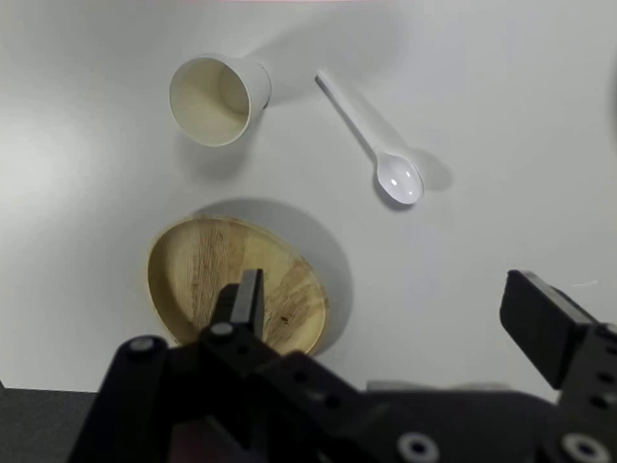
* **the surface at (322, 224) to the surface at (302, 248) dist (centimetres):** 4.3
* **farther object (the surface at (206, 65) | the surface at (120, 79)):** surface at (120, 79)
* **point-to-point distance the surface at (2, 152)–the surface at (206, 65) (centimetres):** 35.6
